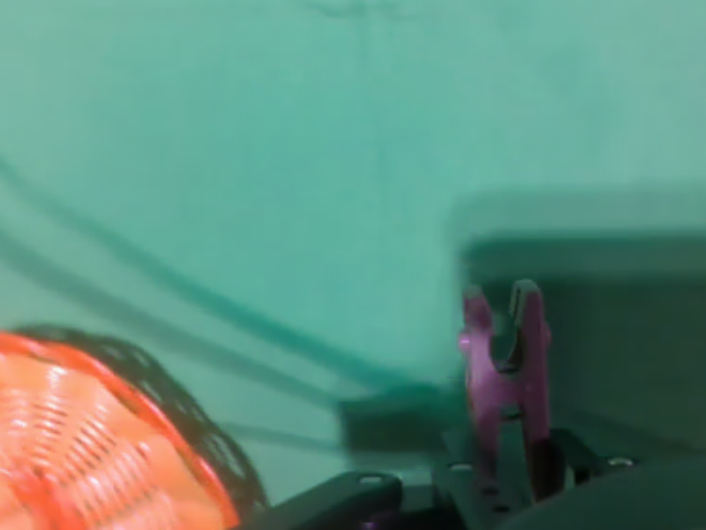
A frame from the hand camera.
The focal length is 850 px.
Operator: What's the depth to the spot at pixel 205,133, in centimetres?
Robot: 31.0 centimeters
Operator: Can you estimate how far the spot at pixel 205,133 is from the spot at pixel 617,29, in centimetres?
Robot: 15.0 centimeters
Operator: Compute the depth of the spot at pixel 481,0 in camera coordinates. Report lengths in centimetres.
Robot: 29.8 centimeters
Operator: Where along the depth axis is the spot at pixel 142,360, counting from the camera, in centimetres?
Robot: 32.3 centimeters
Operator: the spot at pixel 231,21 further than 70 centimeters from cam
(yes/no)
Robot: no
